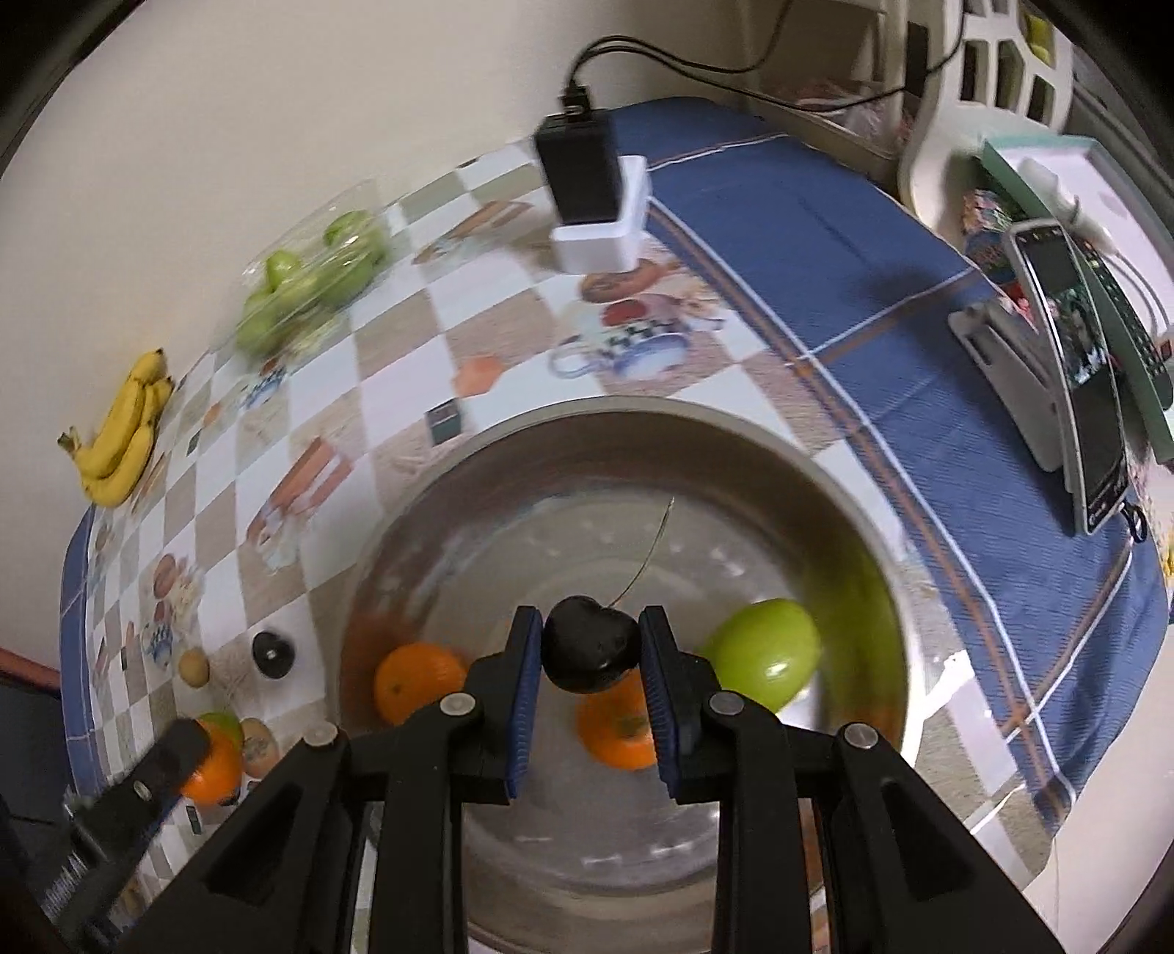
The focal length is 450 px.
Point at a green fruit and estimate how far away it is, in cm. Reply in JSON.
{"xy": [764, 654], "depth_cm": 13.3}
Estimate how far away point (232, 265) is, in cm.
33.0
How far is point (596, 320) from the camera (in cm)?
24.2
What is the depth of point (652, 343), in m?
0.23
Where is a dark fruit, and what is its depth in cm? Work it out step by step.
Location: (588, 641)
Endpoints: (585, 693), (595, 601)
Span in the image = √((595 − 585)² + (693 − 601)²) = 93 px
Real span ≈ 2.6 cm
Distance = focal length × real span ÷ span in the image = 450 × 2.6 ÷ 93 = 12.6 cm
